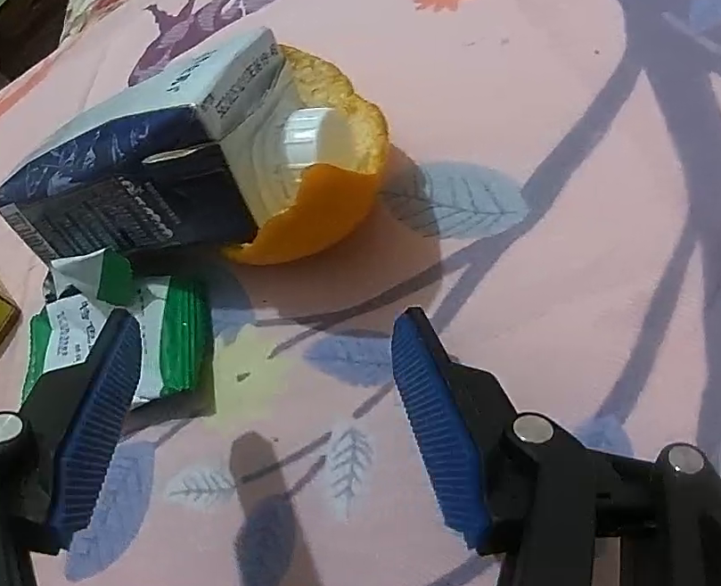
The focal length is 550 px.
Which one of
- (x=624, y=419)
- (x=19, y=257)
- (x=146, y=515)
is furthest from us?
(x=19, y=257)

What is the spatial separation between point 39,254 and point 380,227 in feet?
0.409

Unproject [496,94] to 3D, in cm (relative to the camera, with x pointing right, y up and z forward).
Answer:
(4.7, 6.3, 17.0)

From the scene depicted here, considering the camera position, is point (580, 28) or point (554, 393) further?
point (580, 28)

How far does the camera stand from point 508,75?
17.1cm

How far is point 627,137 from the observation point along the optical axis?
141 mm

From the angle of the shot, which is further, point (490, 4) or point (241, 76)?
point (490, 4)

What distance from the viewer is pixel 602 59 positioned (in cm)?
15.7

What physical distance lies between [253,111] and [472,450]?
0.099 m

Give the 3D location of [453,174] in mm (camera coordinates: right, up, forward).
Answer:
(29, 35, 162)

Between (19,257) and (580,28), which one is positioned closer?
(580,28)

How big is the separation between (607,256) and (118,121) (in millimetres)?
135

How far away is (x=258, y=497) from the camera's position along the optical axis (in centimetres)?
13.8

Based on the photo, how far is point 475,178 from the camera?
15.8 cm

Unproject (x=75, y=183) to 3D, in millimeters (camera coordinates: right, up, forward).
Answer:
(-84, 31, 146)

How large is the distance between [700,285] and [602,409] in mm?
38

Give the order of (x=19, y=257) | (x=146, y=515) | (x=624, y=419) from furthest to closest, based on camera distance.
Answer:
(x=19, y=257) > (x=146, y=515) > (x=624, y=419)

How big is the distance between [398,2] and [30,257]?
0.225m

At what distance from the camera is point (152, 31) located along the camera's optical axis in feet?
1.101

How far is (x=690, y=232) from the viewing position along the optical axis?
0.122 meters

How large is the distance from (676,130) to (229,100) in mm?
125

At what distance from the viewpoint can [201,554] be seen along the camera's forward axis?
13.5cm

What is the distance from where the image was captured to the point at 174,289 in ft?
0.552
